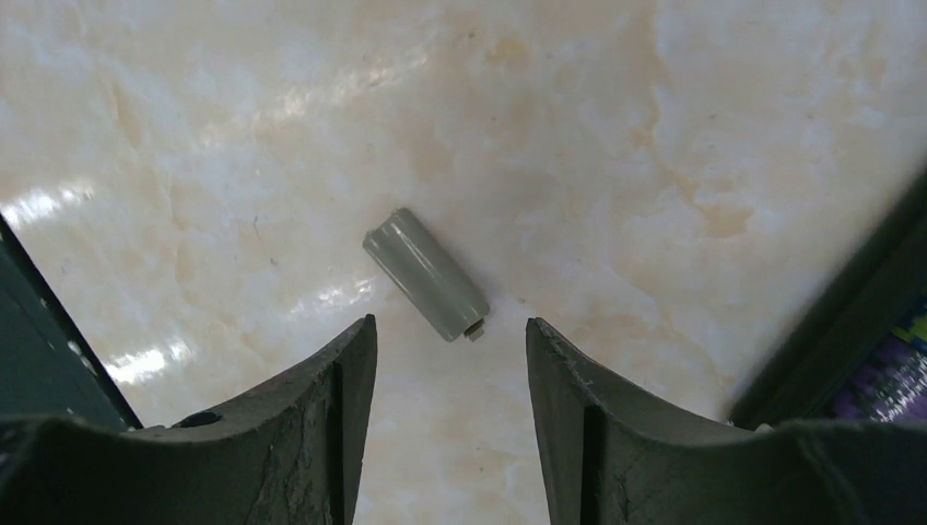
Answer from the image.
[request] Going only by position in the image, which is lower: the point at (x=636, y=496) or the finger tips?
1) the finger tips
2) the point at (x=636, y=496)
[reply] 2)
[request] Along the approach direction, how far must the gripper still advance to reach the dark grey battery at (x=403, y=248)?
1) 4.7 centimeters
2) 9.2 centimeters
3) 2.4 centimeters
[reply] 1)
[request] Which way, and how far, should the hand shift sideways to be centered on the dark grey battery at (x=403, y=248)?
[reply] left: 2.0 centimeters
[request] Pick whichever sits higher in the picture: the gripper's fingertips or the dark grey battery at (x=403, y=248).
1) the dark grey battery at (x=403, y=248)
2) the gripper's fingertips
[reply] 1)
